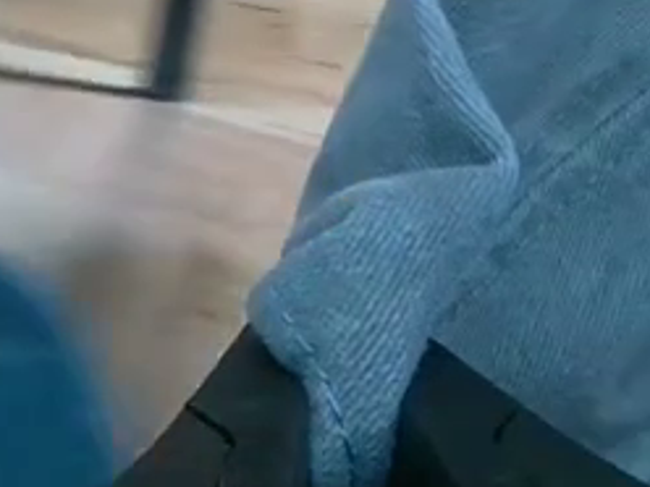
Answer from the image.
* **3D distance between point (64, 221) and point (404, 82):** 20 centimetres
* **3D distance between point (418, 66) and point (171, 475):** 6 centimetres
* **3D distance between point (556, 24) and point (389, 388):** 6 centimetres
